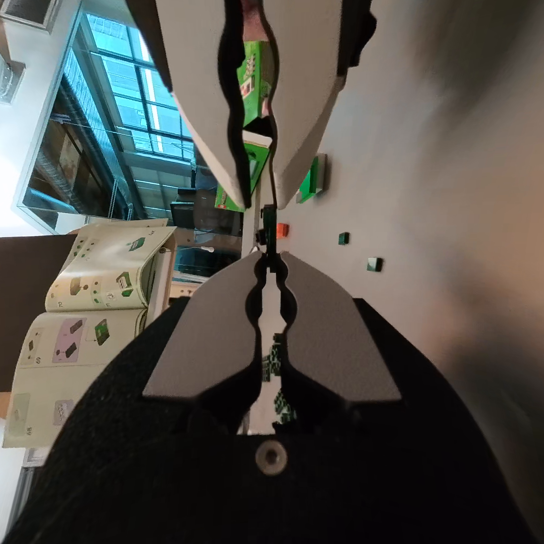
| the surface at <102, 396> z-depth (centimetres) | 6.3 |
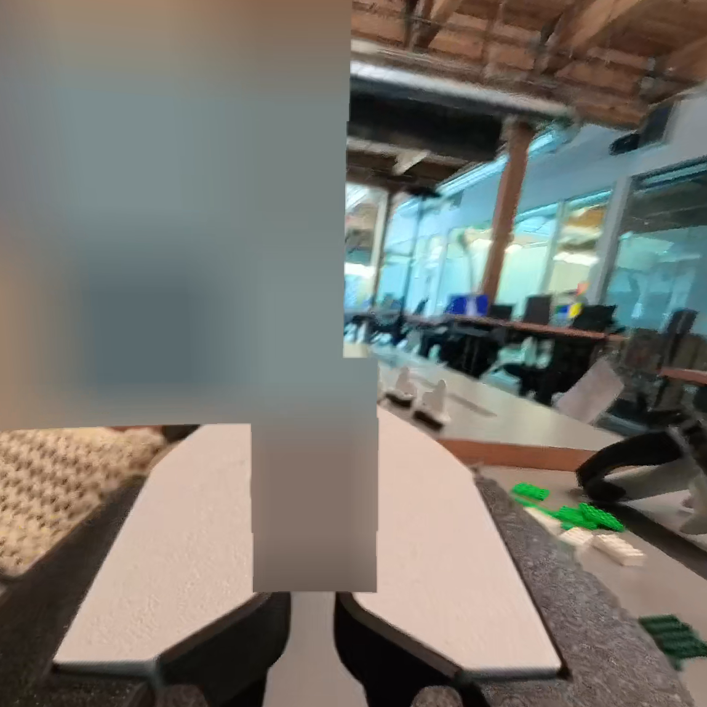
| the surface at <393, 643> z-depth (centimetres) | 6.1 |
